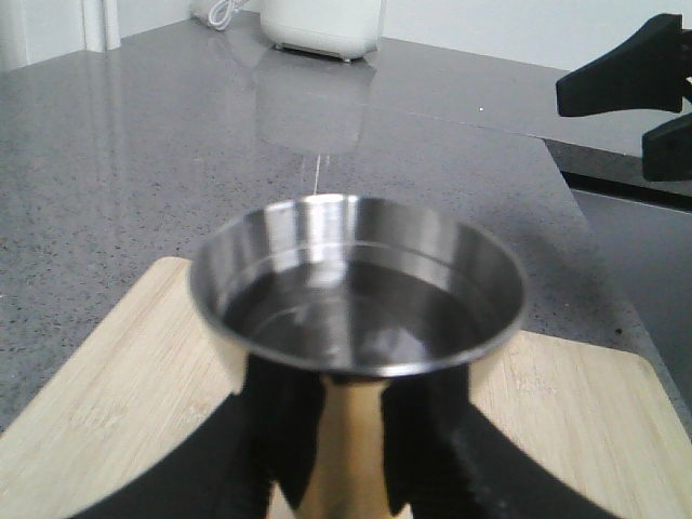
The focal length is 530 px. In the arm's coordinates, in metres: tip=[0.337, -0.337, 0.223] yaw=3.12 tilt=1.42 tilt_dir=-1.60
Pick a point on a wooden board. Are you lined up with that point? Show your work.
Wooden board: pixel (587, 408)
Going straight down, the gripper lands at: (344, 389)
Gap right in the image ≈ 0.127 m
Gap up in the image ≈ 0.097 m (measured in the arm's xy plane; from this camera angle, the point appears below the landing spot)
Image right, in the arm's axes = (cos(yaw), sin(yaw)) = (cos(3.12), sin(3.12)) = (-1.000, 0.022)
Image up, in the arm's axes = (-sin(yaw), cos(yaw)) = (-0.022, -1.000)
Move = gap right × image right + gap up × image up = 0.127 × (-1.000, 0.022) + 0.097 × (-0.022, -1.000) = (-0.129, -0.094) m
New position = tip + move = (0.337, -0.337) + (-0.129, -0.094) = (0.208, -0.431) m
Length of the move = √((-0.129)² + (-0.094)²) = 0.160 m
Lined up (within 0.02 m)? 0.160 ≥ 0.02, so no
